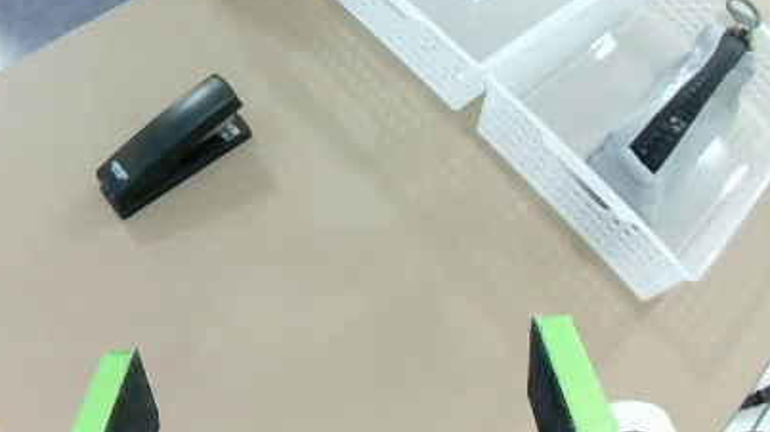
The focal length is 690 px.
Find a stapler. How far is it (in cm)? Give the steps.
Position in the image: (172, 146)
Endpoints: (101, 192), (239, 100)
Apparent span = √((239 - 101)² + (192 - 100)²) = 166 px
Physical span ≈ 11.6 cm
Depth = focal length × physical span / apparent span = 690 × 11.6 / 166 = 48.2 cm
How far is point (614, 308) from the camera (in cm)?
47.3
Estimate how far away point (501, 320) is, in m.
0.466
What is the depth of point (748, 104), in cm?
57.7
